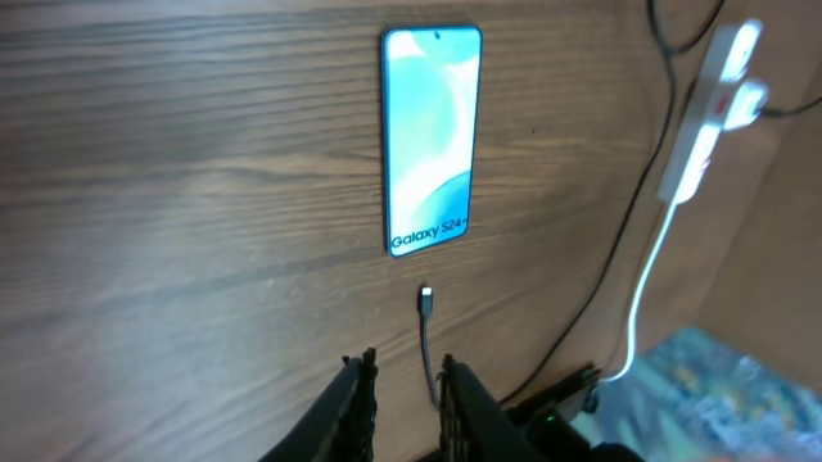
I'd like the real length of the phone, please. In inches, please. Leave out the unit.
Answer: 6.1
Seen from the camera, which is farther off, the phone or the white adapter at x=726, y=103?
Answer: white adapter
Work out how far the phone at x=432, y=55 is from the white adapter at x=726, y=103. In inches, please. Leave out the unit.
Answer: 14.7
